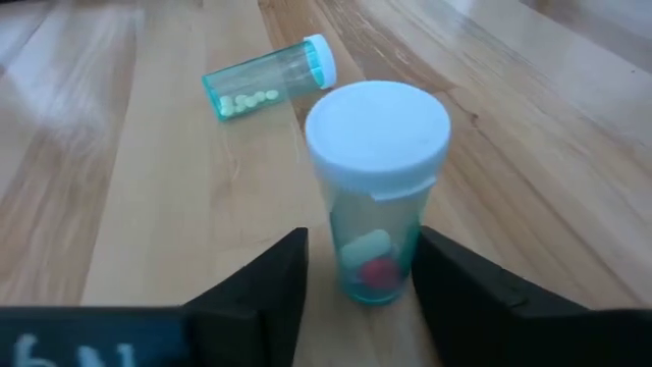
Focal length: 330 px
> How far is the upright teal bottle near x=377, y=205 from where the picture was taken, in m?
~0.062 metres
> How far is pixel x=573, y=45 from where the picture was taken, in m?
~0.147 metres
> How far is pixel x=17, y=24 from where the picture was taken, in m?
~0.214 metres
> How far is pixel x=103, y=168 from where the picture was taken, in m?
~0.122 metres
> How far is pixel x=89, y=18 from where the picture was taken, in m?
~0.211 metres
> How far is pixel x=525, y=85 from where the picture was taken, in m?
~0.133 metres
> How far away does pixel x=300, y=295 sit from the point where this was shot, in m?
~0.087 metres
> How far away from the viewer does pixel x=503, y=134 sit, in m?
~0.118 metres
